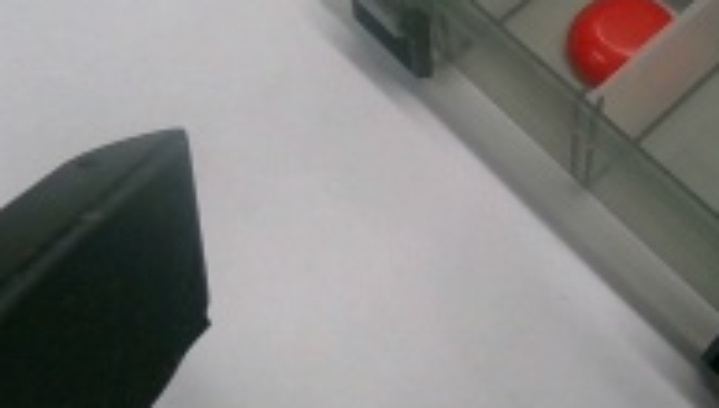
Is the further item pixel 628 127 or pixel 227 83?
pixel 227 83

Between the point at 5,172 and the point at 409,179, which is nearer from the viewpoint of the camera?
the point at 409,179

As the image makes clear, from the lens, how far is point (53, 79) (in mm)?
225

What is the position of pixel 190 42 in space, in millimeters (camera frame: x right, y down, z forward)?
(-43, -43, 222)

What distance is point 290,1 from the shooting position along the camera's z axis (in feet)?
0.726

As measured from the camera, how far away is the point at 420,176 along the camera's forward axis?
0.636 feet

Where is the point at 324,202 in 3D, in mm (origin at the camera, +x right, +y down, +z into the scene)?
(-7, -1, 196)

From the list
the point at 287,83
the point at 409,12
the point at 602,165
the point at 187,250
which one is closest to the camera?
the point at 187,250

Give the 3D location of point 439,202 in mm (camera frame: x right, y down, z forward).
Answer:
(19, -1, 190)

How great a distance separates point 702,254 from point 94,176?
11.0 centimetres

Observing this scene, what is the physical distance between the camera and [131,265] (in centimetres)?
8.2

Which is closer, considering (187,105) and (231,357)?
(231,357)

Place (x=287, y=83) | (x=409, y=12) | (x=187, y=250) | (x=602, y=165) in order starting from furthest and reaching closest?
1. (x=287, y=83)
2. (x=409, y=12)
3. (x=602, y=165)
4. (x=187, y=250)

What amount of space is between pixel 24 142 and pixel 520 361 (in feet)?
0.442

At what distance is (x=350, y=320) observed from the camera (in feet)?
0.605

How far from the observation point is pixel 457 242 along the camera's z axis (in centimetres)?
18.6

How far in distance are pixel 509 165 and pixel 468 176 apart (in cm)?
1.0

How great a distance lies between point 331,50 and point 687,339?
114 millimetres

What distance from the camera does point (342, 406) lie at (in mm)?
177

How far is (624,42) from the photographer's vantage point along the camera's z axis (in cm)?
18.5

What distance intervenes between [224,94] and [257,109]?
0.033 feet

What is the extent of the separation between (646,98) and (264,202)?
0.092m

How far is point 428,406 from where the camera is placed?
0.569 ft
